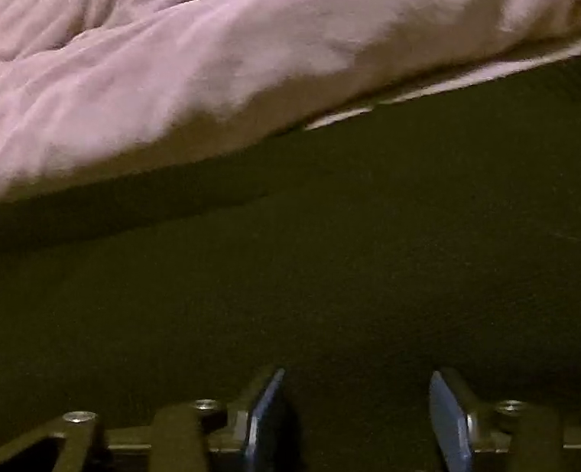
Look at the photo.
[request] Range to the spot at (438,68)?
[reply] 42.4 cm
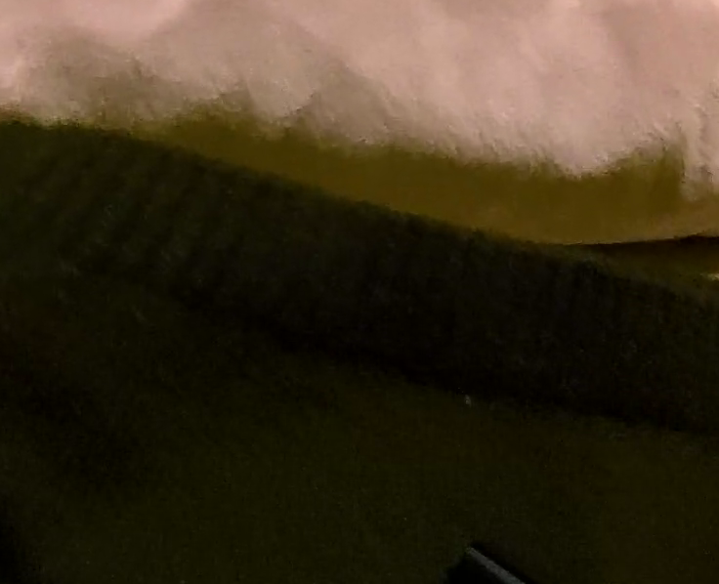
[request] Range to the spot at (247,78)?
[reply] 21.1 cm
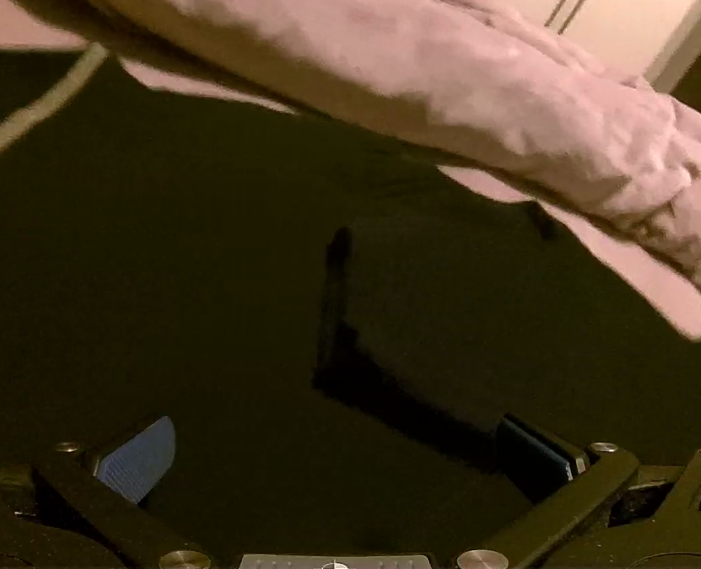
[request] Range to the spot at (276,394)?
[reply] 19.1 cm
